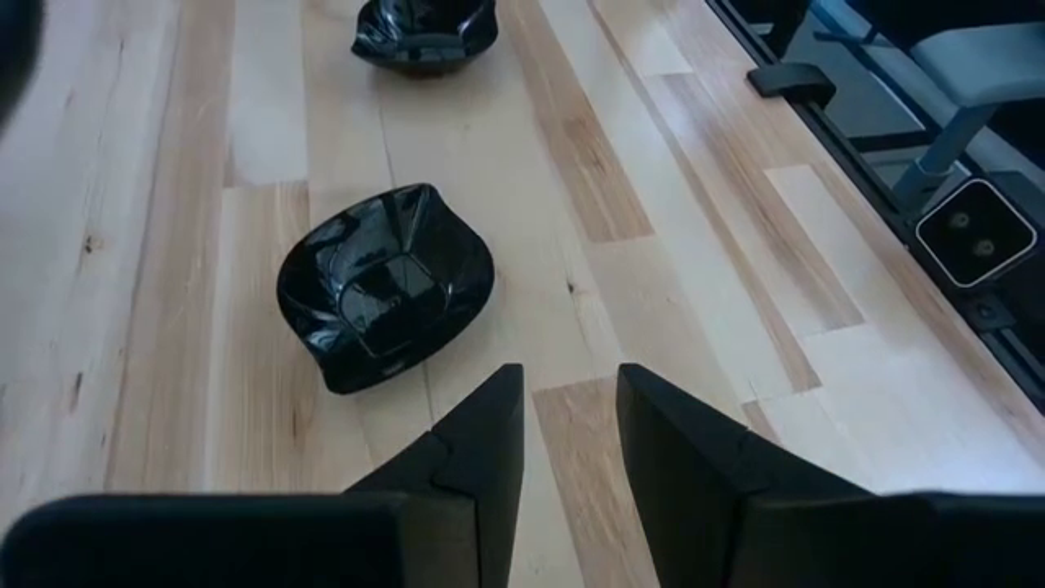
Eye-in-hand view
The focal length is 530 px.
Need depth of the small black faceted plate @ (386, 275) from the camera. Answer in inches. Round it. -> 9 inches.
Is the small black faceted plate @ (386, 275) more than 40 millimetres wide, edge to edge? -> Yes.
